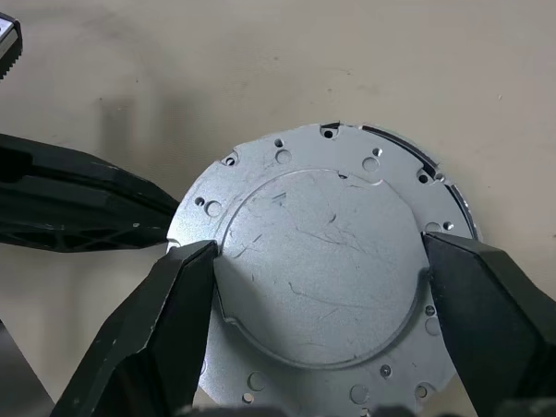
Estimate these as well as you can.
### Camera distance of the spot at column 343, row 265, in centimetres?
9.6 centimetres

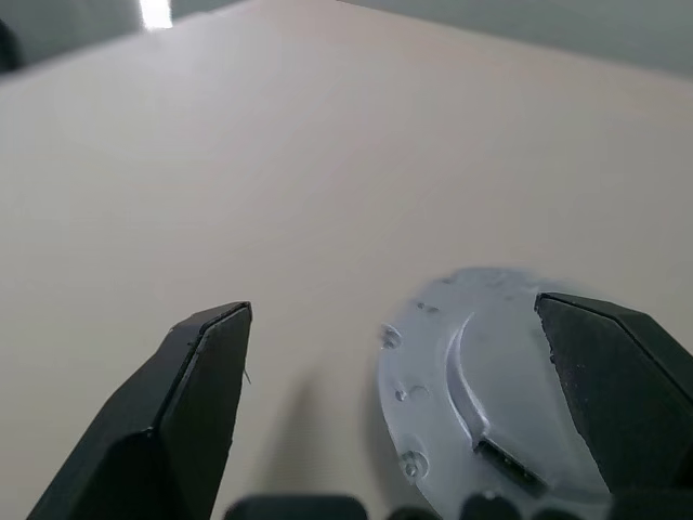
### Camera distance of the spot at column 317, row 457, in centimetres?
12.5 centimetres

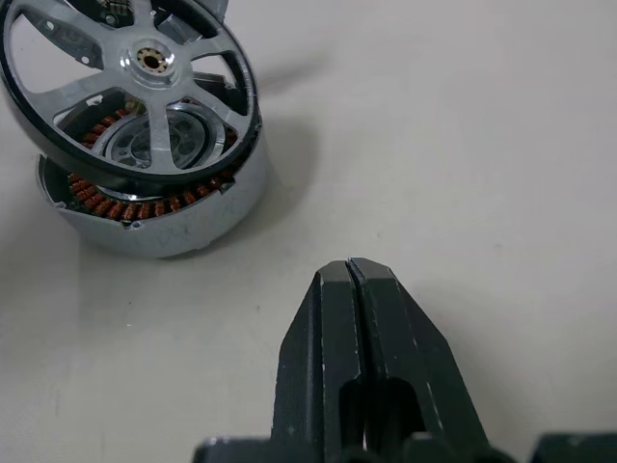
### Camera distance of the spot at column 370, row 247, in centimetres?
15.5 centimetres

